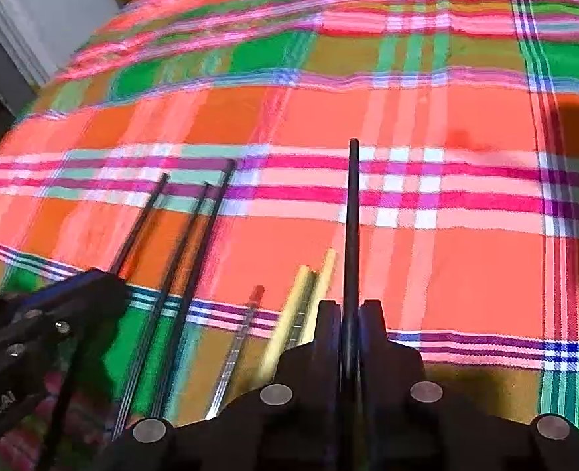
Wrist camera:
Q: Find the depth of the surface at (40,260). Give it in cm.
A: 21.4 centimeters
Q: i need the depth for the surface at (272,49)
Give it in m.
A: 0.242 meters
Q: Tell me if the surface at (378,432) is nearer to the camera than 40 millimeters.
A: no
